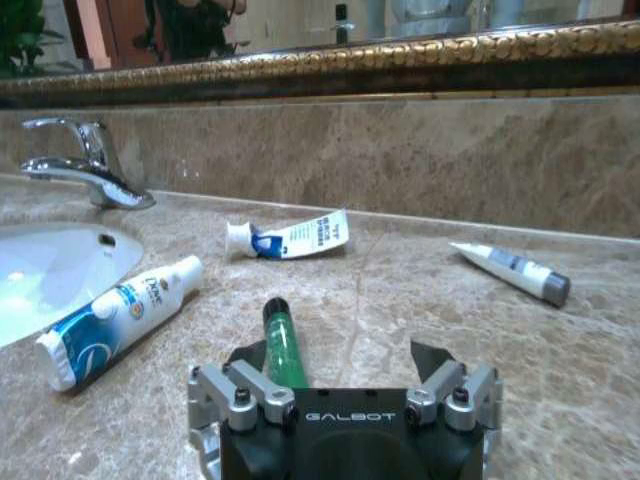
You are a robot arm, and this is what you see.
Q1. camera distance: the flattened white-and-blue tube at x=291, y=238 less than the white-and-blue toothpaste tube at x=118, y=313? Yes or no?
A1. No.

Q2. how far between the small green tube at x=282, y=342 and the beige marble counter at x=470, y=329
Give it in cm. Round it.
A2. 16 centimeters.

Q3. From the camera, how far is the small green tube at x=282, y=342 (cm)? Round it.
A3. 24 centimeters.

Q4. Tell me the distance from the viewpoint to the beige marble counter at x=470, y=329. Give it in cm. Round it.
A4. 28 centimeters.

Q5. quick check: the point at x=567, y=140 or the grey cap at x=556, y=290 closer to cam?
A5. The grey cap at x=556, y=290.

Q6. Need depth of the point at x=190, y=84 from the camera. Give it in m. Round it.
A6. 0.56 meters.

